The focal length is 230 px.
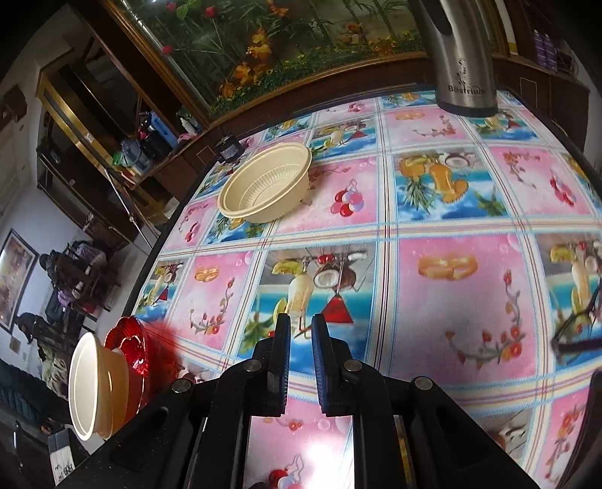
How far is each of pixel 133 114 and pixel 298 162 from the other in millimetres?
2132

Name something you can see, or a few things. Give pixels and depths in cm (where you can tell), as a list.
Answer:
- red glass plate (128, 349)
- cream bowl (267, 184): 35.6 cm
- steel flask (462, 56)
- table (451, 263): 16.6 cm

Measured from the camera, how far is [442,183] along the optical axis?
21.2 cm

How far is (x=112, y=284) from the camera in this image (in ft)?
8.276

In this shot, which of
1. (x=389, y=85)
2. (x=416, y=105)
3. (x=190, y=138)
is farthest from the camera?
(x=190, y=138)

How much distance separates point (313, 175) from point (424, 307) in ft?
0.793

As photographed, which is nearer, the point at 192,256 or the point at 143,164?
the point at 192,256

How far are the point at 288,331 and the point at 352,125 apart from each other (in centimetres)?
39.9

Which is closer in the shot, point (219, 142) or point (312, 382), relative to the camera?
point (312, 382)

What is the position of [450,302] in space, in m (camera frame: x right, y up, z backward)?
(0.120, -0.034, -0.151)

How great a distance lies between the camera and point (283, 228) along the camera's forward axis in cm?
28.7

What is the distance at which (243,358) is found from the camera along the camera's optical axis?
20.8cm

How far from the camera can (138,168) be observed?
1421 millimetres

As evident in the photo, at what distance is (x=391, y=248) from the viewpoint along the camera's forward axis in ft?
0.662

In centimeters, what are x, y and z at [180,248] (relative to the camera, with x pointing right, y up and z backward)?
(-22.2, 2.2, -39.8)

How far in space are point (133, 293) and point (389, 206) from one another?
19.63 inches

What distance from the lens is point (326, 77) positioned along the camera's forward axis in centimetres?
86.1

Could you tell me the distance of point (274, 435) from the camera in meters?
0.151
